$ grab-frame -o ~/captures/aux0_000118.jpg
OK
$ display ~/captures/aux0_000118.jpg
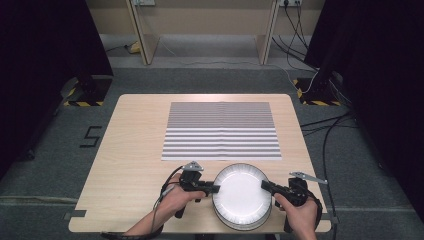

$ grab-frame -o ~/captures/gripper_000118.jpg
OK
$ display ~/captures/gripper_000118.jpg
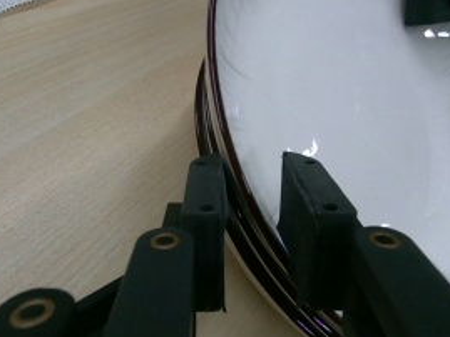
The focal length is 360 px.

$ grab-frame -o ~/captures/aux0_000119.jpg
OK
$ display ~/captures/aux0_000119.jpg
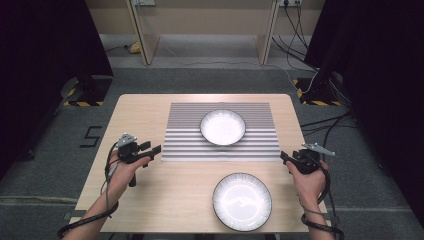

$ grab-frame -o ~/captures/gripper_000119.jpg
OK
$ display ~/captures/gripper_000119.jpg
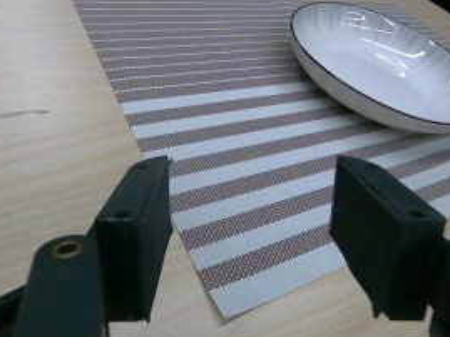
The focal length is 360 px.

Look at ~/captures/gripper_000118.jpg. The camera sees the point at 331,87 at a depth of 6.7 inches.
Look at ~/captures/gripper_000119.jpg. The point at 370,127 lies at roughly 11.5 inches from the camera.
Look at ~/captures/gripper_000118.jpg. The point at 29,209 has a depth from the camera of 4.8 inches.
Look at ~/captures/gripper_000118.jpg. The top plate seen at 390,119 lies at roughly 7.3 inches from the camera.
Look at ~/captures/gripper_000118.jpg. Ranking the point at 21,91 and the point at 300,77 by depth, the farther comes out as the point at 300,77.
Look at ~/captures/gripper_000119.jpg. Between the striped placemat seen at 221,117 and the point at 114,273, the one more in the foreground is the point at 114,273.
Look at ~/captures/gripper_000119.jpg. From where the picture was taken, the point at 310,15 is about 13.6 inches away.
